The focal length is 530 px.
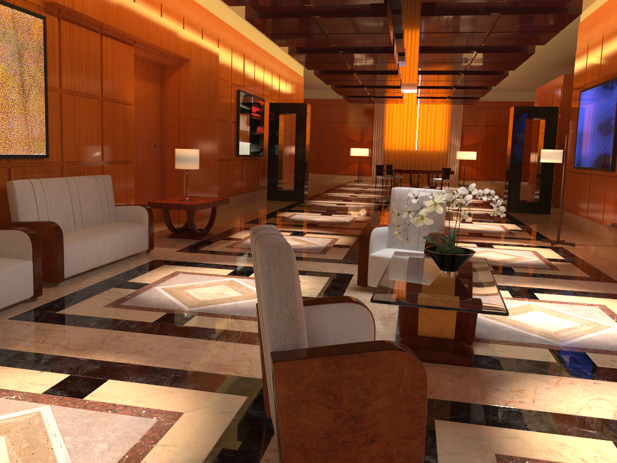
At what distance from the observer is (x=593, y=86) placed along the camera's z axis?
30.4 feet

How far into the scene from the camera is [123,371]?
10.1ft

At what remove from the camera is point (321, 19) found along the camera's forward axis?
8.08m

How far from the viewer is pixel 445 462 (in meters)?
2.26

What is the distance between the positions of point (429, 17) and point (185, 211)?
497 centimetres

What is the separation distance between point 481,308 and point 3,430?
2368 mm

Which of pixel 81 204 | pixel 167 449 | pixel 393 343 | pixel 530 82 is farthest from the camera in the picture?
pixel 530 82

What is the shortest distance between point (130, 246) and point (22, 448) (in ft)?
12.5

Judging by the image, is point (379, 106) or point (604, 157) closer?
point (604, 157)

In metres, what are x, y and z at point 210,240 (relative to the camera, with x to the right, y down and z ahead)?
(-1.38, 0.43, 7.55)

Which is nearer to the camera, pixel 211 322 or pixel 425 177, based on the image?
pixel 211 322

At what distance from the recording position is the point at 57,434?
7.82 feet

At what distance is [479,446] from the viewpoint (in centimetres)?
239

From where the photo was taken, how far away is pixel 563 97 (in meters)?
14.0

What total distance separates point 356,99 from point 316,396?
1890 cm

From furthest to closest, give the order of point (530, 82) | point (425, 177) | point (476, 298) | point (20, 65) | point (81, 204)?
point (425, 177) → point (530, 82) → point (81, 204) → point (20, 65) → point (476, 298)

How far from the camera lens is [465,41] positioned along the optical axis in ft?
30.5

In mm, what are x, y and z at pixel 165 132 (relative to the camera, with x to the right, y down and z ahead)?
(-2404, -1312, 9007)

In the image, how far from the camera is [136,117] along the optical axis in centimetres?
822

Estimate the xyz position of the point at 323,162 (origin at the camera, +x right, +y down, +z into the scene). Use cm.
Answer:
(70, -225, 2517)

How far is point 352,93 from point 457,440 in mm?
16426

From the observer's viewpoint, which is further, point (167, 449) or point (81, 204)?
point (81, 204)

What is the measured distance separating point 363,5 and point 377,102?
43.9 feet
